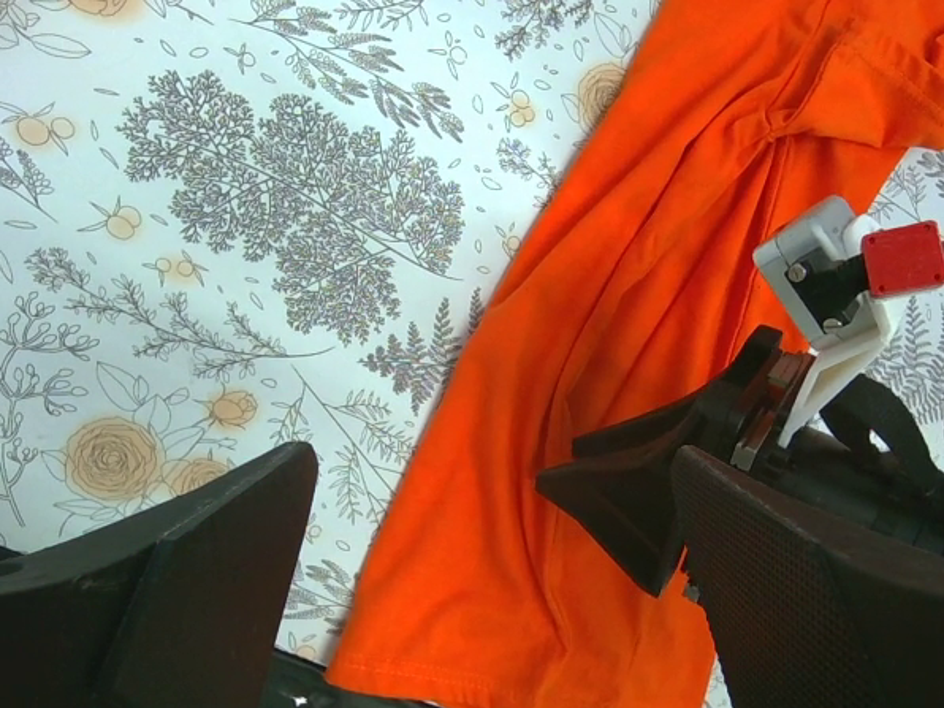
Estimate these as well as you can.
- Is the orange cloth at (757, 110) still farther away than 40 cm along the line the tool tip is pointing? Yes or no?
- no
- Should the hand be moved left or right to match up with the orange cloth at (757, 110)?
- Right for the orange cloth at (757, 110).
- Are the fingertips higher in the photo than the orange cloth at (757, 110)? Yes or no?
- No.
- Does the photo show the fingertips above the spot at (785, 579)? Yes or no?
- Yes.
